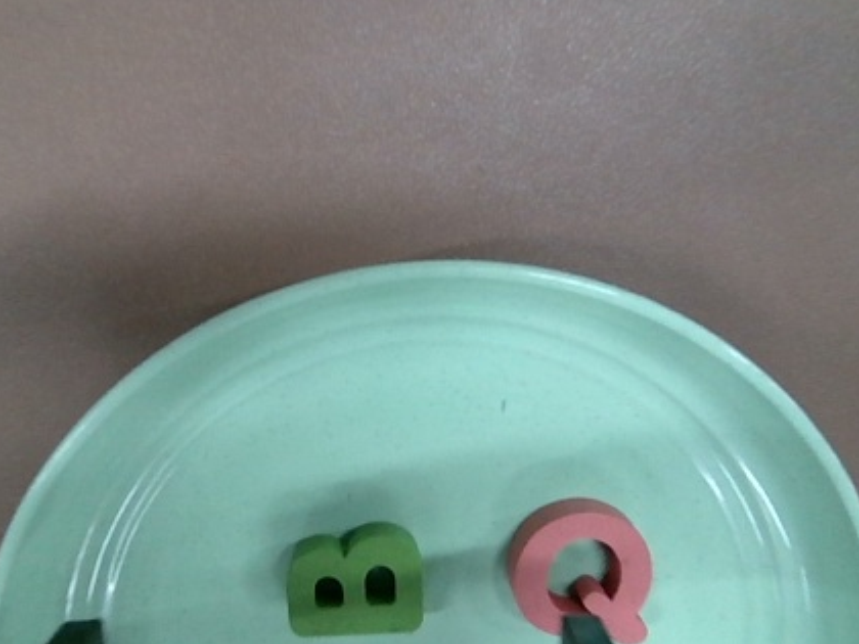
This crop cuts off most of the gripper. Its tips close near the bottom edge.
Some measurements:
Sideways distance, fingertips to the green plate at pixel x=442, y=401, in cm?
right by 2.4cm

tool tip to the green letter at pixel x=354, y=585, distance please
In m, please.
0.016m

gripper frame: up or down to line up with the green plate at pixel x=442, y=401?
up

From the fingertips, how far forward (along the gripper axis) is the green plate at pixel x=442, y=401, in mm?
18mm

